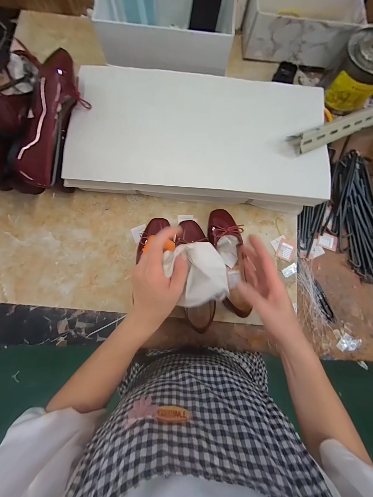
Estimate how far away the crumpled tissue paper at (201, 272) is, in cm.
25.8
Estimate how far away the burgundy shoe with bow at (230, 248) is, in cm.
39.8
